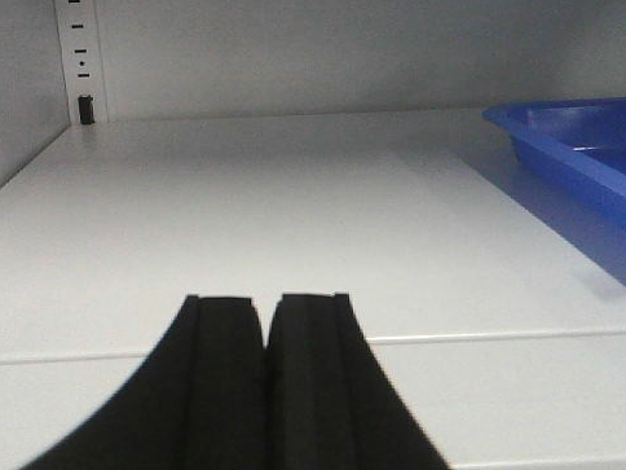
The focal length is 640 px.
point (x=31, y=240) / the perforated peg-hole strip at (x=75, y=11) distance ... 27.9 centimetres
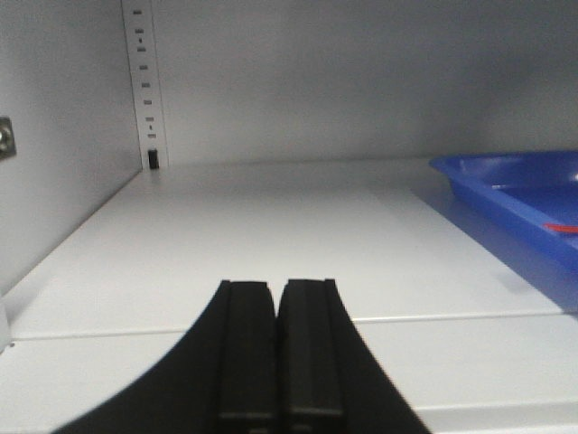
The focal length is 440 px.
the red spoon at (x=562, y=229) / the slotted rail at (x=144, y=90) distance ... 45.0 centimetres
